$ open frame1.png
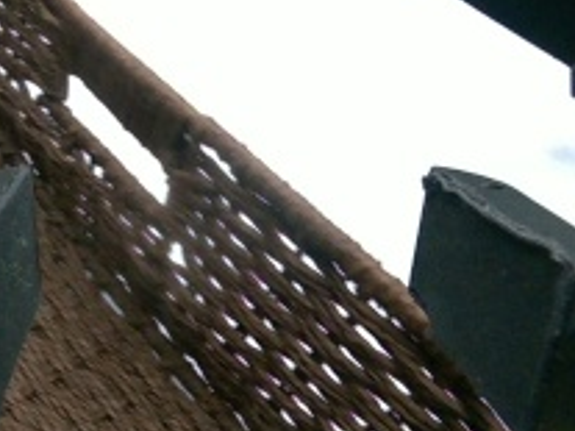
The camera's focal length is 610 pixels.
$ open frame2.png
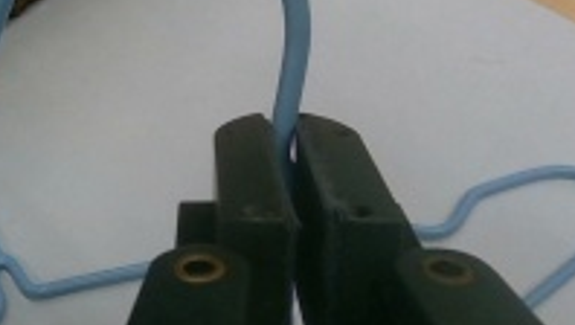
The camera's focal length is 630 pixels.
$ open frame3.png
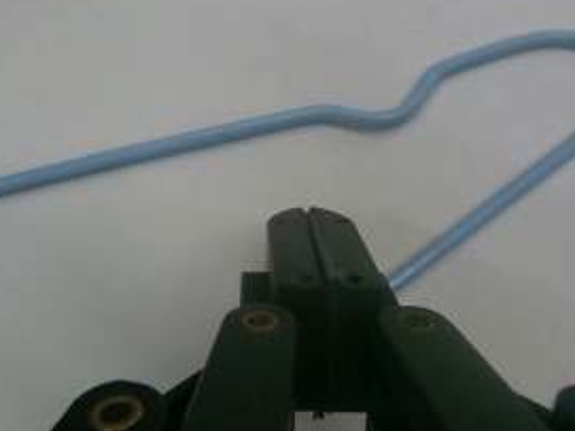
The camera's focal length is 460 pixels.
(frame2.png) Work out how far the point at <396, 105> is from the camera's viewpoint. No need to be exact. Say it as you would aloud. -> two hundred sixty millimetres
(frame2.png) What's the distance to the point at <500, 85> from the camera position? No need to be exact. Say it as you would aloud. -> two hundred sixty-seven millimetres
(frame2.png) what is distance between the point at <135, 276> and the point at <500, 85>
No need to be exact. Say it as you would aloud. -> one hundred sixty-five millimetres
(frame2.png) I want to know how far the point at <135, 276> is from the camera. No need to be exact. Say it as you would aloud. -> two hundred seventeen millimetres
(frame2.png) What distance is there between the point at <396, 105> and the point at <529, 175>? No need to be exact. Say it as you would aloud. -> fifty-six millimetres
